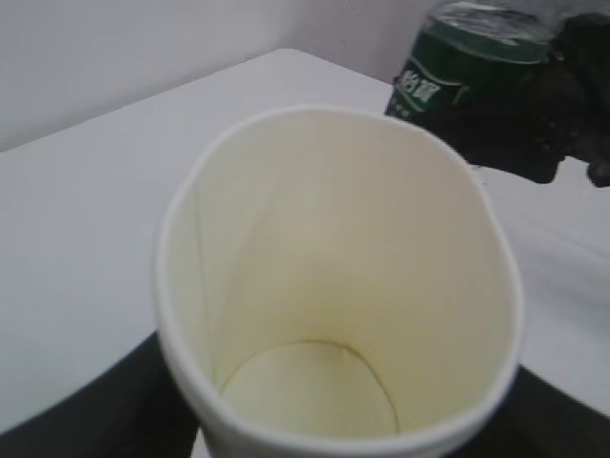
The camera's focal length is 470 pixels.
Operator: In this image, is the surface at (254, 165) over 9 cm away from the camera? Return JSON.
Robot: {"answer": true}
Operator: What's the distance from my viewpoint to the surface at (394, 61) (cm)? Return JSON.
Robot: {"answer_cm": 118.1}
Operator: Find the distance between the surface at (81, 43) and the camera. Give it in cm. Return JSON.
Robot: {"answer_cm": 51.7}
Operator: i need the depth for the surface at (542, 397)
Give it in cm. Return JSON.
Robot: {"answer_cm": 7.6}
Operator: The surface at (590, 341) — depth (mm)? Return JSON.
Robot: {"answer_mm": 394}
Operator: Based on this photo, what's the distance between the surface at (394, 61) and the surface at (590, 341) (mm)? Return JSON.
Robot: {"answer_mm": 926}
